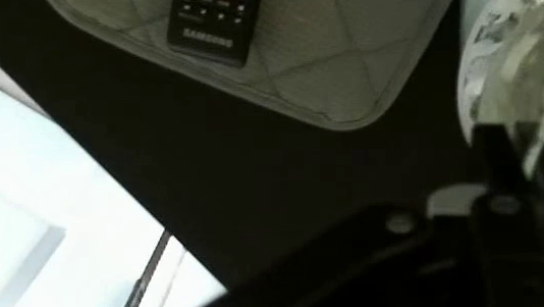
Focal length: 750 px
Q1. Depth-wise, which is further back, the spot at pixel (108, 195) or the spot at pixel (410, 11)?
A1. spot at pixel (108, 195)

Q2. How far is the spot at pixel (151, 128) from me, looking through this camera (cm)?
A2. 46.8

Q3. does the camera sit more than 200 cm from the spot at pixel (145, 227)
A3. No.

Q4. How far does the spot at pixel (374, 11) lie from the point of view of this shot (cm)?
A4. 40.8

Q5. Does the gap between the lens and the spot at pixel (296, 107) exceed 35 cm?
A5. Yes.

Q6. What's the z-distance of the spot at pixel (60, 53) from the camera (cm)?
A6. 45.0

